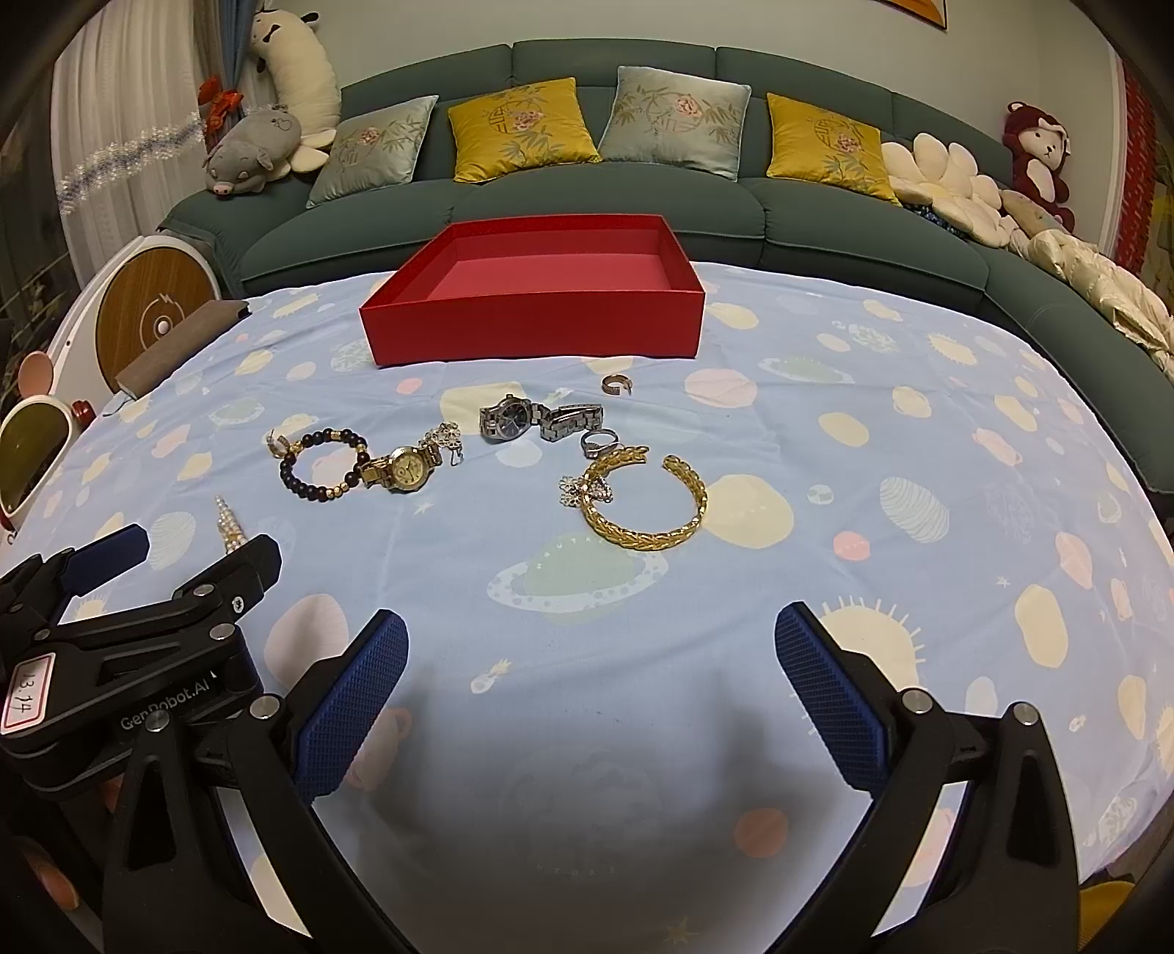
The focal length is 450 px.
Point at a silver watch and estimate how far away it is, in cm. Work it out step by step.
Position in the image: (503, 422)
Edge pixels: (480, 417), (602, 417)
Apparent span = 602 - 480 = 122 px
Real span: about 6.6 cm
Depth = focal length * real span / apparent span = 450 * 6.6 / 122 = 24.3 cm
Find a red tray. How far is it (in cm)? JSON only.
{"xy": [629, 269], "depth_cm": 42.3}
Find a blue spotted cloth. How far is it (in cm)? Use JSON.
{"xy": [593, 759], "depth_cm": 12.9}
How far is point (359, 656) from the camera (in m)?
0.083
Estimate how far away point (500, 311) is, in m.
0.277
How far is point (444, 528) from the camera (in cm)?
20.2
